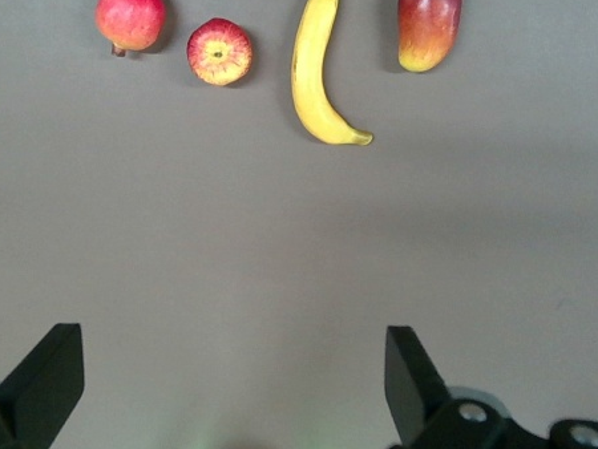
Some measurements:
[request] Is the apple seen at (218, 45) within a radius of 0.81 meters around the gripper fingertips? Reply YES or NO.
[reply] YES.
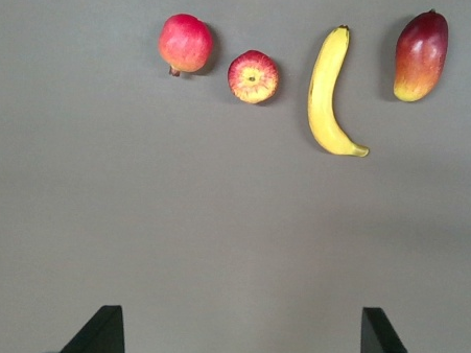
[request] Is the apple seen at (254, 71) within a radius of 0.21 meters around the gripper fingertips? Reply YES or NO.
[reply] NO.
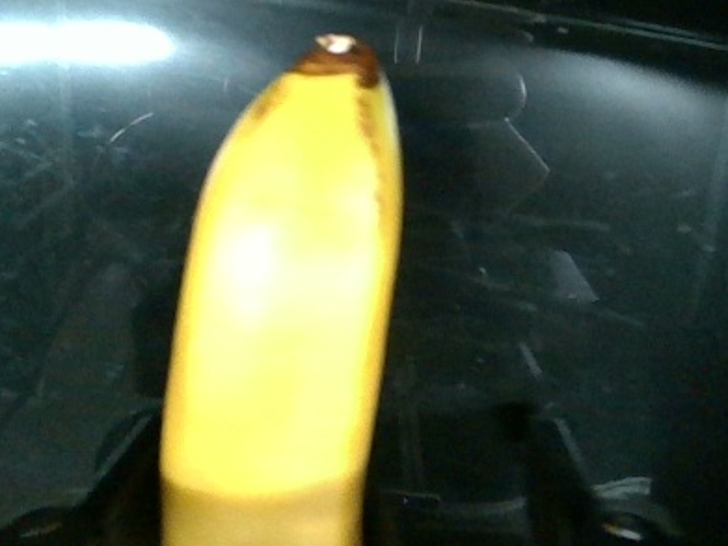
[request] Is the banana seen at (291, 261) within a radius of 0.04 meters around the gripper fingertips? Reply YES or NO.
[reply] NO.
